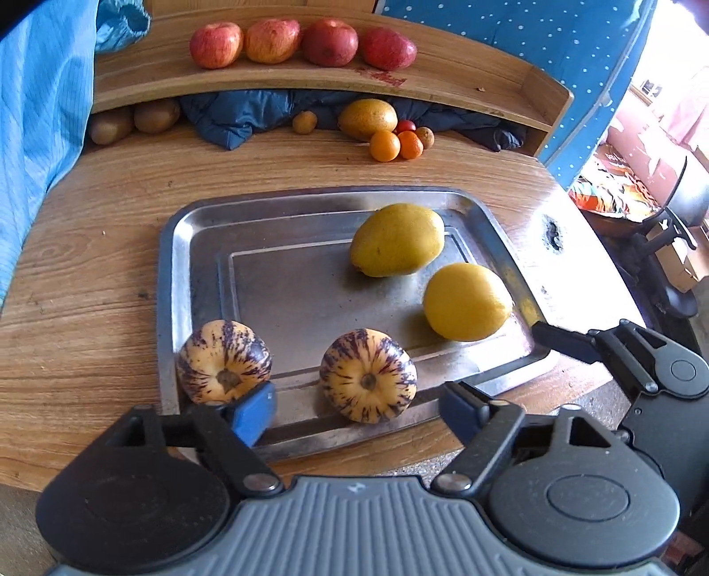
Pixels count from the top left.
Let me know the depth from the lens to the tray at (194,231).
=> 23.7 centimetres.
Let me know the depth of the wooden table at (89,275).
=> 19.9 centimetres.
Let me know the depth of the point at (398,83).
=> 32.5 centimetres.
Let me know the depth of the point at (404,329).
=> 23.8 centimetres.
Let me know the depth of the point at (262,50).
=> 26.9 centimetres.
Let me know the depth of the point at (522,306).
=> 27.1 centimetres.
